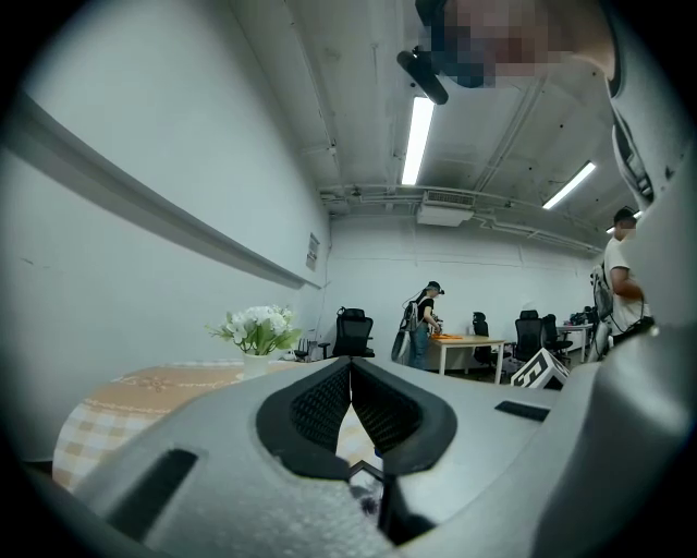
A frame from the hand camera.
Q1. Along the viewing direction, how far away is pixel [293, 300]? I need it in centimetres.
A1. 227 centimetres.

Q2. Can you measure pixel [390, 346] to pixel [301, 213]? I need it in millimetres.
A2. 2532 millimetres.

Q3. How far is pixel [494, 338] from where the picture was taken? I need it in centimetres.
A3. 242 centimetres.

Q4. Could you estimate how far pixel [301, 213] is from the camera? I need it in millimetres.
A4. 2038 millimetres.

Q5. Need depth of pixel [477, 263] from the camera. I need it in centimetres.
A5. 274 centimetres.

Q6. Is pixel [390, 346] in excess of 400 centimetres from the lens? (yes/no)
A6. No.

